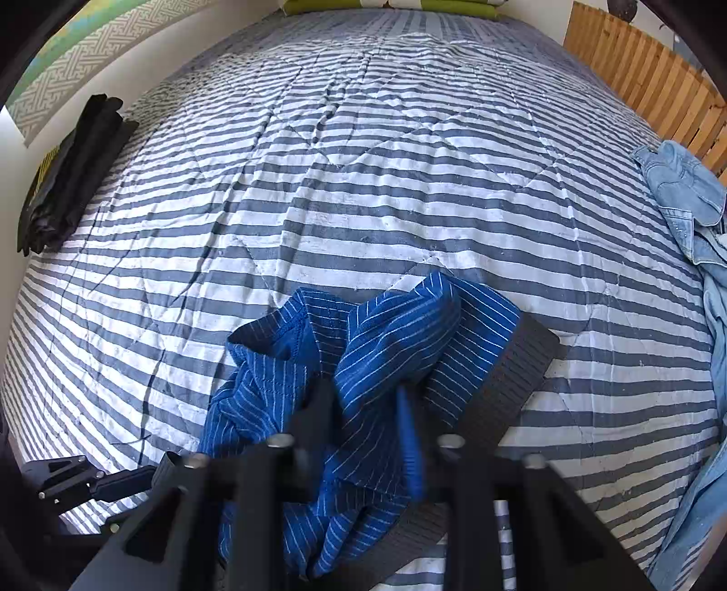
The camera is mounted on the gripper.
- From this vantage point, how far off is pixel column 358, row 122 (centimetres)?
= 20.8
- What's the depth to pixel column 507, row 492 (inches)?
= 2.5
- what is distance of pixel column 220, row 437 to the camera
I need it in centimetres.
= 11.8
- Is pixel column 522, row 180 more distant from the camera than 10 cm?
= Yes
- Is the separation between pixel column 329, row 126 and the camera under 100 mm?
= No
